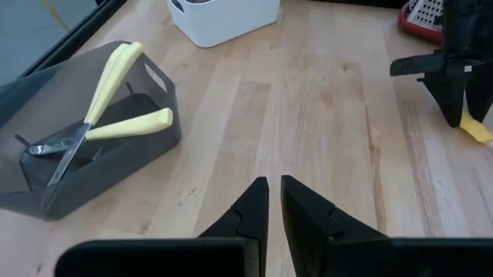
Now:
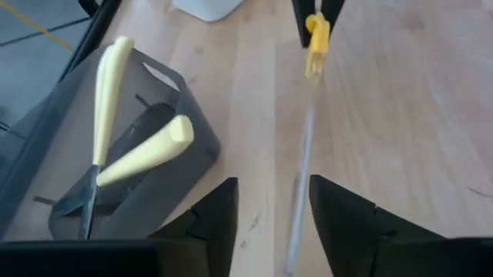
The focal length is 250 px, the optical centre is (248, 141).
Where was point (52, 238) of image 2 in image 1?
[22, 170]
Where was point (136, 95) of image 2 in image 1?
[127, 83]
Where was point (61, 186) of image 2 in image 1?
[39, 132]
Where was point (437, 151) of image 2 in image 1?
[312, 175]
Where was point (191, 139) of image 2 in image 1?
[170, 124]
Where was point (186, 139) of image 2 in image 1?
[168, 123]
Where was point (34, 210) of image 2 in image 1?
[11, 144]
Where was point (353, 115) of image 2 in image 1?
[274, 142]
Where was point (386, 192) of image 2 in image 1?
[277, 191]
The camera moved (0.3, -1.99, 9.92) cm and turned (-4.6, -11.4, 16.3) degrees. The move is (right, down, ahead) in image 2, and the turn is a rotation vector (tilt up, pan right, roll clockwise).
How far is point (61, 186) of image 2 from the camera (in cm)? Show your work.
Same point in image 1: (39, 132)
Lens distortion: small
With the camera's turn undone = (39, 132) rotated by (4.6, 11.4, -16.3) degrees = (114, 160)
Parallax in x = 114 - 61 = 53 px
Pixels from centre = 114 - 248 = -134 px
Depth = (focal length * move right - pixels from centre * move ahead) / parallax = (250 * 0.3 - (-134) * 9.92) / 53 = (75 - (-1329.28)) / 53 = 1404.28 / 53 = 26.5 cm
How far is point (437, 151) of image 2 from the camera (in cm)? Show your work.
Same point in image 1: (312, 175)
Lens distortion: small
With the camera's turn undone = (312, 175) rotated by (4.6, 11.4, -16.3) degrees = (372, 129)
Parallax in x = 372 - 437 = -65 px
Pixels from centre = 372 - 248 = 124 px
Depth = (focal length * move right - pixels from centre * move ahead) / parallax = (250 * 0.3 - 124 * 9.92) / (-65) = (75 - 1230.08) / (-65) = -1155.08 / (-65) = 17.8 cm
